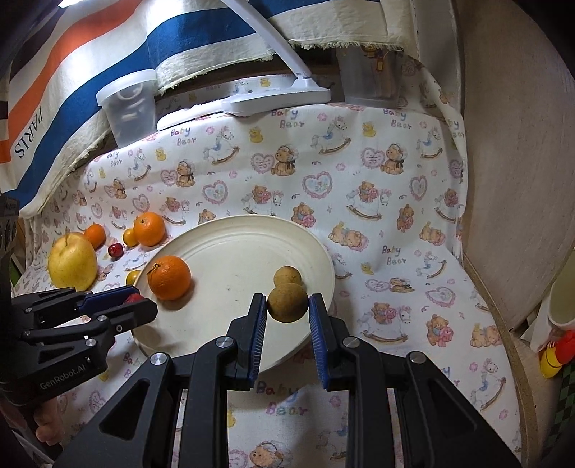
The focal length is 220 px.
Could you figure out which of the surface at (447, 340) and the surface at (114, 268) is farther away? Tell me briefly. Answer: Probably the surface at (114, 268).
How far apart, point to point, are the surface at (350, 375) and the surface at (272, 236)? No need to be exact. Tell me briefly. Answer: approx 8 inches
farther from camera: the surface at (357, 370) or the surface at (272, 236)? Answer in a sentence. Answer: The surface at (272, 236) is further away.
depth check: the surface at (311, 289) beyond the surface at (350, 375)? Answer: Yes
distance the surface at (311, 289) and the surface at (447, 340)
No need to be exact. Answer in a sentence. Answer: It's about 5 inches.
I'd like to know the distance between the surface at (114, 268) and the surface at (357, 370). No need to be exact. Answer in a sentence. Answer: I'd say 13 inches.
